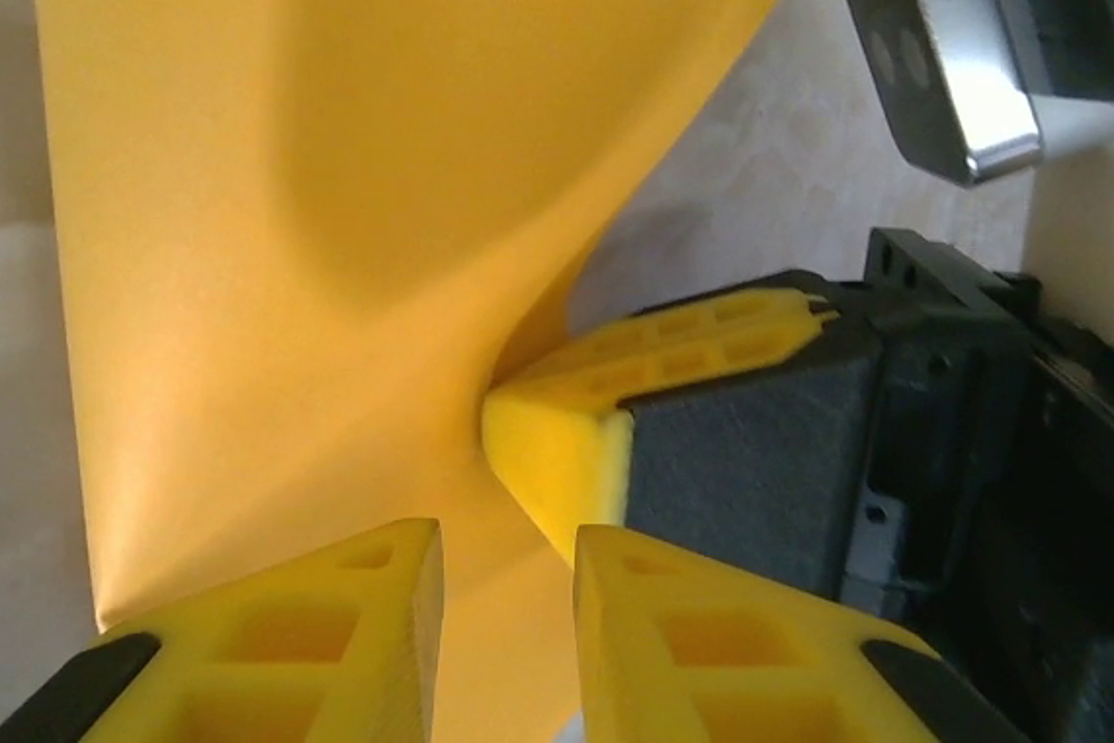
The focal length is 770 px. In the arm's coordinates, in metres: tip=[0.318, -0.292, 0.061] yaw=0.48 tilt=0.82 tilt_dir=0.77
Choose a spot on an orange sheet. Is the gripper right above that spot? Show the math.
Orange sheet: pixel (356, 98)
Where the gripper would land: (318, 448)
Error right in the image ≈ 0.008 m
Error up in the image ≈ 0.054 m
Image right, in the arm's axes = (cos(yaw), sin(yaw)) = (cos(0.48), sin(0.48)) = (0.887, 0.462)
Image up, in the arm's axes = (-sin(yaw), cos(yaw)) = (-0.462, 0.887)
Move = error right × image right + error up × image up = 0.008 × (0.887, 0.462) + 0.054 × (-0.462, 0.887) = (-0.018, 0.052) m
Target = tip + move = (0.318, -0.292) + (-0.018, 0.052) = (0.300, -0.240) m
Distance to move = √((-0.018)² + 0.052²) = 0.055 m
Lined up (within 0.02 m)? 0.055 ≥ 0.02, so no
